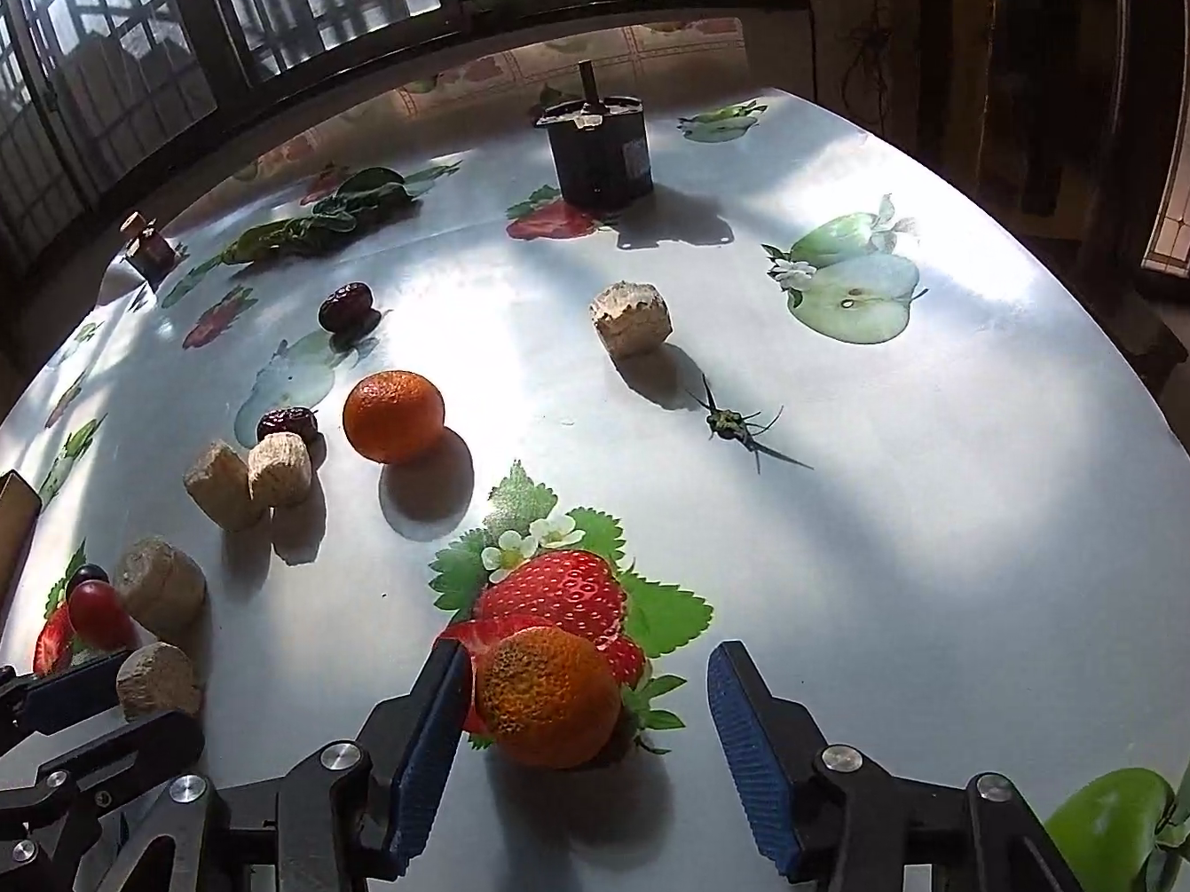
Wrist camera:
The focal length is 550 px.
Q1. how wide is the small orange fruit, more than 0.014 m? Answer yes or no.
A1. Yes

